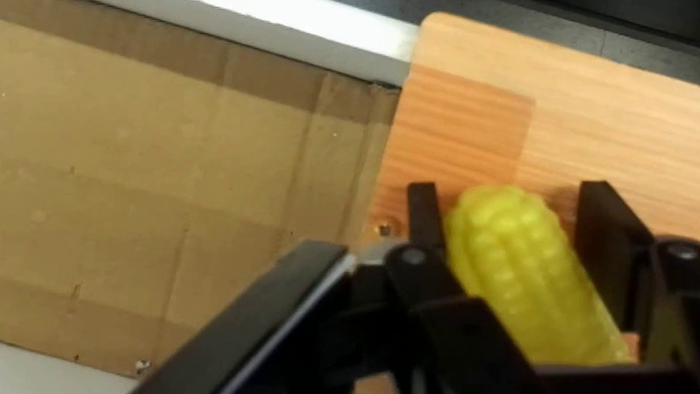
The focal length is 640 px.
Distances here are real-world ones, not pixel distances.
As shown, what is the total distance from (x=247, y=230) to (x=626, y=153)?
0.530 ft

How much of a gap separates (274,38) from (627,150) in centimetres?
12.9

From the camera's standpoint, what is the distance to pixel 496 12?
73.4cm

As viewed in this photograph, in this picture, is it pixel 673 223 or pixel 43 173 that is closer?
pixel 673 223

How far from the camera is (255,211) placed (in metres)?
0.276

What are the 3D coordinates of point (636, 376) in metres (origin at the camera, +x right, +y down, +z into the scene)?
(0.042, 0.026, 0.093)

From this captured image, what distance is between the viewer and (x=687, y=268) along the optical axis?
4.59 inches

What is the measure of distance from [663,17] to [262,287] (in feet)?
2.384

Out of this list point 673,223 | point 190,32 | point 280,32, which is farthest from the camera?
point 190,32

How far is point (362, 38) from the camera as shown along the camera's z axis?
206 millimetres

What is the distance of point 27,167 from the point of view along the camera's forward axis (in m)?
0.280

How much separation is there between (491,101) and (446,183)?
2.6cm

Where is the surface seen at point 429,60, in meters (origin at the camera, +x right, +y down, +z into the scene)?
(0.022, -0.038, 0.175)

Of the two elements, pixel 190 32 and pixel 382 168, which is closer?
pixel 382 168

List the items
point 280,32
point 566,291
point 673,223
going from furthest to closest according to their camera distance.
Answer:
point 280,32 → point 673,223 → point 566,291

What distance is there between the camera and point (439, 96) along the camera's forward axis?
0.574 feet

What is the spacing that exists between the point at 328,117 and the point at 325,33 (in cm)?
6.0

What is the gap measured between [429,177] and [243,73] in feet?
0.388

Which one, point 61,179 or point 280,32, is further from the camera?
point 61,179

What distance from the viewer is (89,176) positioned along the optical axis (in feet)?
0.915

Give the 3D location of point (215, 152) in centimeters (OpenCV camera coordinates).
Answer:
(-5.5, -1.9, 27.2)

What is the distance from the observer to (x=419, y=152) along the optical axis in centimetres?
17.6

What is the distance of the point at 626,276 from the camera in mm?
133
